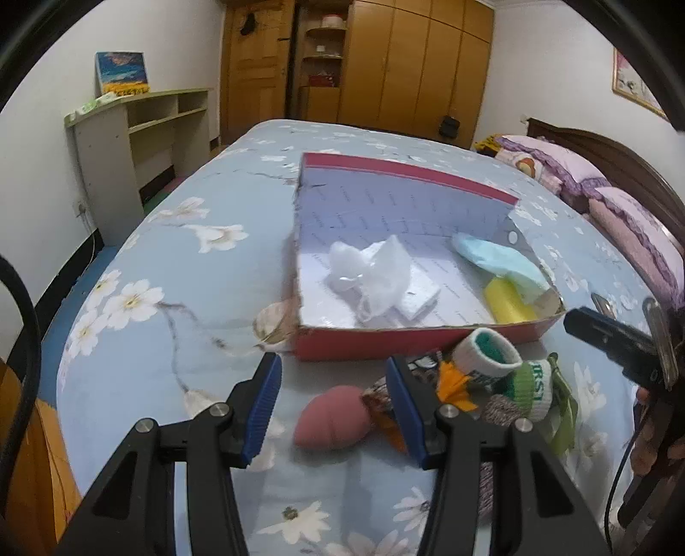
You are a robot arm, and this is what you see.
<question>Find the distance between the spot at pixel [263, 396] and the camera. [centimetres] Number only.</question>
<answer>8.9</answer>
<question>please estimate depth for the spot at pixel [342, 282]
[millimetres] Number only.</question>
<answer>227</answer>
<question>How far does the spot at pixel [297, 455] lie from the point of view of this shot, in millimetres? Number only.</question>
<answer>141</answer>
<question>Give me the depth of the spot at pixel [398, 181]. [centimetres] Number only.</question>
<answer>25.5</answer>
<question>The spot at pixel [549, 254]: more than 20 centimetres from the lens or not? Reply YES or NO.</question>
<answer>YES</answer>
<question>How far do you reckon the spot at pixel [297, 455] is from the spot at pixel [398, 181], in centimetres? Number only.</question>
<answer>26.4</answer>
